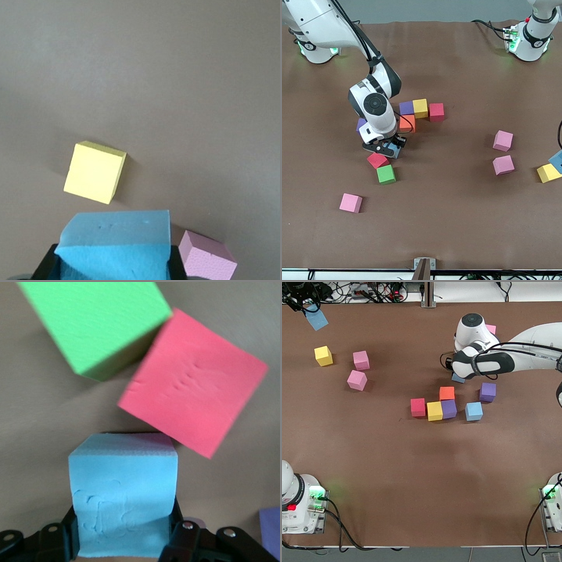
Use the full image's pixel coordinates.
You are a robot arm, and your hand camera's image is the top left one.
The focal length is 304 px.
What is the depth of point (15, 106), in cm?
43.5
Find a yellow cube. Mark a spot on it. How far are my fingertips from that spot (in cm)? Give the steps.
Where the fingertips would meet: pixel (114, 271), depth ≈ 16.4 cm
Yellow cube: pixel (95, 171), depth ≈ 37.7 cm
Forward = object depth − fingertip depth = 37.7 − 16.4 = 21.3 cm
Right of the fingertips ≈ -3.6 cm
Down from the fingertips ≈ -4.4 cm
Total distance = √(forward² + right² + down²) = √(21.3² + (-3.6)² + (-4.4)²) = 22.0 cm
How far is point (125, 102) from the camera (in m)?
0.424
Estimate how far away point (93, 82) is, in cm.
42.4
